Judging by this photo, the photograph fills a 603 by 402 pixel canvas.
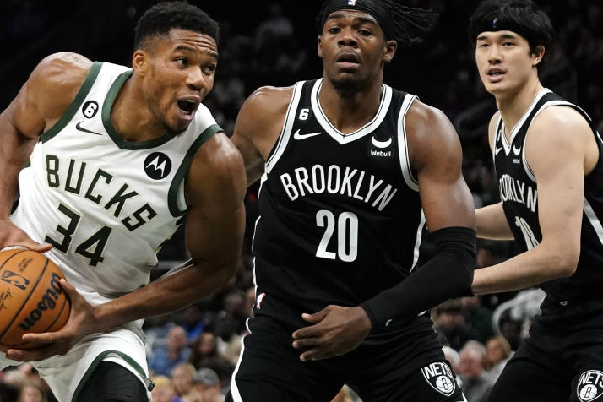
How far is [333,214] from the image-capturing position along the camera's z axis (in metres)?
4.58

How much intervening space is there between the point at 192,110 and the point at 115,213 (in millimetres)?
506

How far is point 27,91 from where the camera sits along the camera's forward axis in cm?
477

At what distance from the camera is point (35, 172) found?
4771 mm

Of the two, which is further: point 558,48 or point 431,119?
point 558,48

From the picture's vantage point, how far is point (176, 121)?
4490mm

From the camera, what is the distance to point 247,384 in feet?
14.8

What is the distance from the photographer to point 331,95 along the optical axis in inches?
185

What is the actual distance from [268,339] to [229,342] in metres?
6.67

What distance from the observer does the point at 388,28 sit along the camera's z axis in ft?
15.3

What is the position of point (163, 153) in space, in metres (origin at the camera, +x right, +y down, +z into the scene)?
(-0.54, -0.19, 4.57)

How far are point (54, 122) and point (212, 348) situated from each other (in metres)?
6.13

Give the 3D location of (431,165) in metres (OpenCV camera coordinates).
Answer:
(0.50, -0.13, 4.52)

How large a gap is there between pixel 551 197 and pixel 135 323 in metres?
1.74

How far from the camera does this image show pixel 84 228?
15.2 feet

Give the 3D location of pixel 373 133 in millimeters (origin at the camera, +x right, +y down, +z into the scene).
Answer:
(283, -267, 4625)

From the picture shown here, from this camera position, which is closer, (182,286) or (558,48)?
(182,286)

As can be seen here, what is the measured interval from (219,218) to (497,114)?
56.6 inches

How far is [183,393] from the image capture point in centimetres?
972

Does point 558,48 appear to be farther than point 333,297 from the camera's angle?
Yes

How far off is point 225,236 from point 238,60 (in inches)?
562
